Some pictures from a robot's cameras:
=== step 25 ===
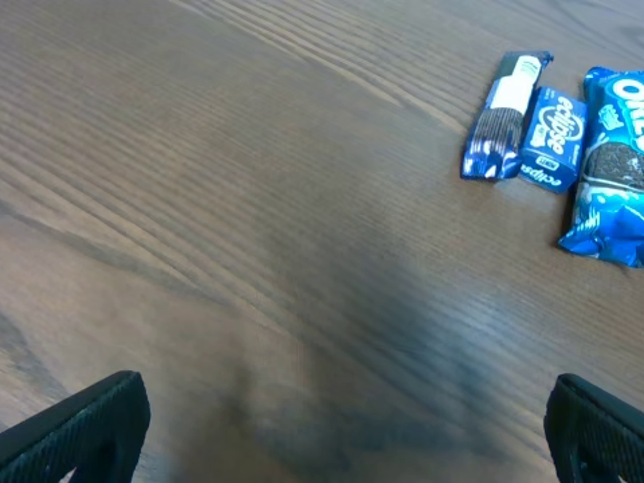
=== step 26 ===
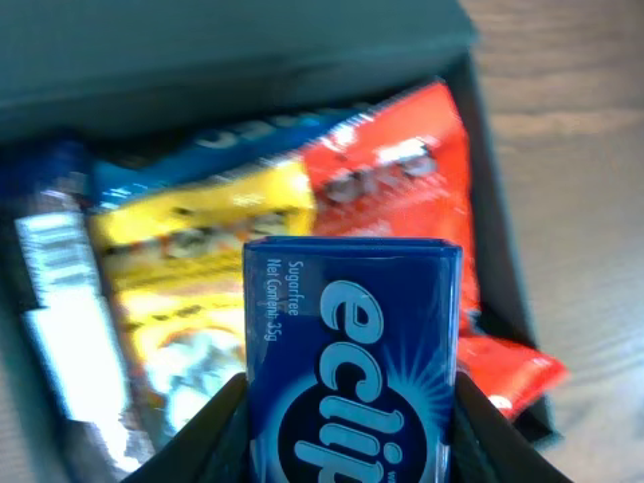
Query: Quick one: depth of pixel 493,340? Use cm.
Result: Close to 19.3 cm.
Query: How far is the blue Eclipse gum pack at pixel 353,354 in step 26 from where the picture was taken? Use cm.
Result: The blue Eclipse gum pack at pixel 353,354 in step 26 sits about 7.4 cm away.
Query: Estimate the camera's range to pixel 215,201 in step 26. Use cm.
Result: Looks like 18.4 cm.
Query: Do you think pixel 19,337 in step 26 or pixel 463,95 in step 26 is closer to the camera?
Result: Pixel 19,337 in step 26.
